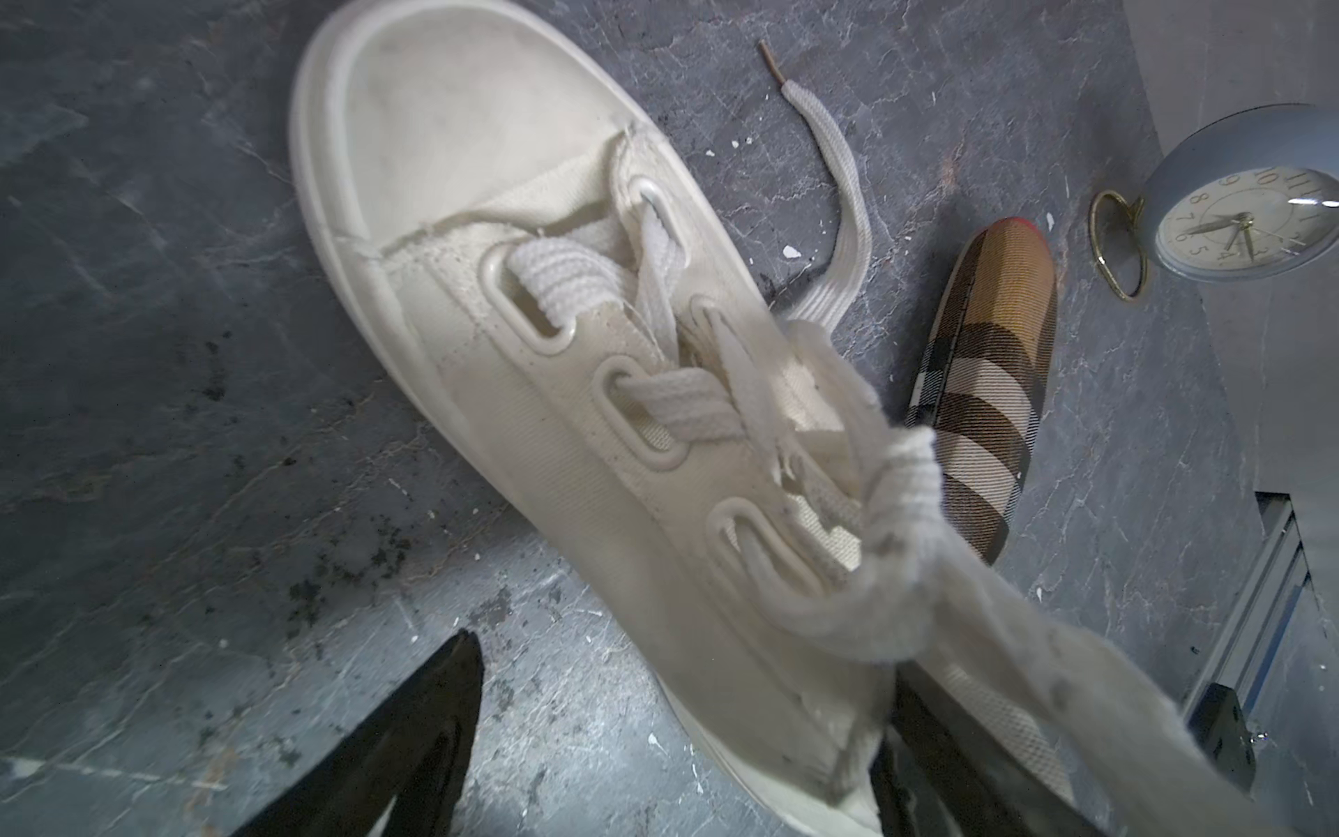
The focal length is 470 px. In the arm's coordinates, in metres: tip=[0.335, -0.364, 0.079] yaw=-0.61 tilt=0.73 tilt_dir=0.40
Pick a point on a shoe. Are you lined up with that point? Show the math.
Shoe: pixel (546, 289)
Spot straight below the gripper: (585, 591)
Offset right in the picture ≈ -0.025 m
Offset up in the picture ≈ 0.075 m
Picture right, in the arm's axes = (cos(yaw), sin(yaw)) = (cos(-0.61), sin(-0.61)) = (0.820, -0.573)
Picture up, in the arm's axes = (-sin(yaw), cos(yaw)) = (0.573, 0.820)
Move = offset right × picture right + offset up × picture up = -0.025 × (0.820, -0.573) + 0.075 × (0.573, 0.820) = (0.022, 0.076) m
Target = tip + move = (0.335, -0.364) + (0.022, 0.076) = (0.357, -0.288) m
Distance to move = √(0.022² + 0.076²) = 0.079 m
Lined up (within 0.02 m)? 0.079 ≥ 0.02, so no
